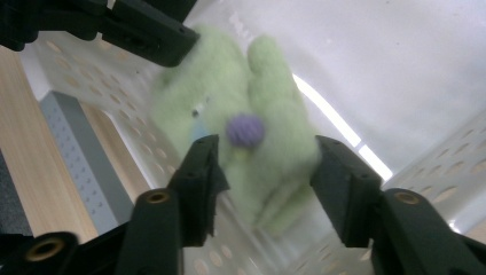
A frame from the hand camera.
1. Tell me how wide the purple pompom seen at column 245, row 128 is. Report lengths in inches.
Around 0.6 in, I'd say.
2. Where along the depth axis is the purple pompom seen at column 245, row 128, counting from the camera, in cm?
I'd say 9.4 cm.
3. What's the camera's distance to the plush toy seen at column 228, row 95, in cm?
It's about 10.2 cm away.
